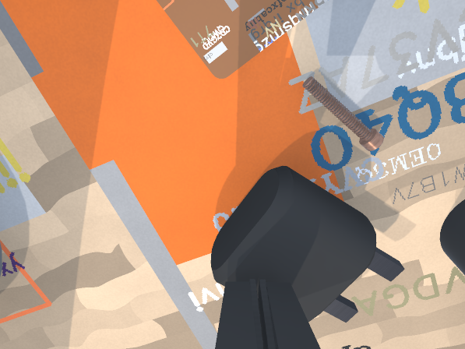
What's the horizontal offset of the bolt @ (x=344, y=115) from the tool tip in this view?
2.6 cm right
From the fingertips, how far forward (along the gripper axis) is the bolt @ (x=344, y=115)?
2.4 cm
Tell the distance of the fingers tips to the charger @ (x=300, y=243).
2.0 cm
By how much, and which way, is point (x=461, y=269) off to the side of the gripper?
7.0 cm right
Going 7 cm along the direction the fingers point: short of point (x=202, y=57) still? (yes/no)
No
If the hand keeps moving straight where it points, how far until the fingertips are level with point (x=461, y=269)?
1.8 cm
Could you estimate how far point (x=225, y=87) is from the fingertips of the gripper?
6.2 cm
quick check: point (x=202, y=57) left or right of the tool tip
Left
